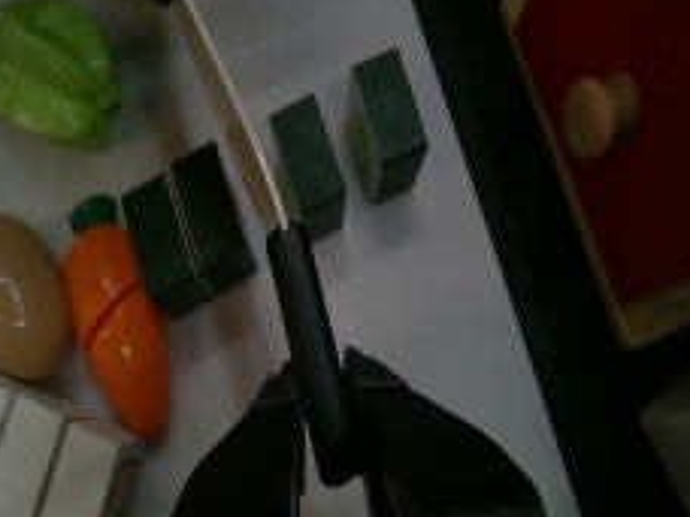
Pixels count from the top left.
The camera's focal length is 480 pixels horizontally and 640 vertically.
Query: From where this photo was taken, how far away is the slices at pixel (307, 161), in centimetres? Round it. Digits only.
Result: 21
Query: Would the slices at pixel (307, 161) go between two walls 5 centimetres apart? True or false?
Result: True
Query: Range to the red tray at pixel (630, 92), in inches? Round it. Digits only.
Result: 7
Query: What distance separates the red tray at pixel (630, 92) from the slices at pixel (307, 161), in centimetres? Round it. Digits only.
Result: 13
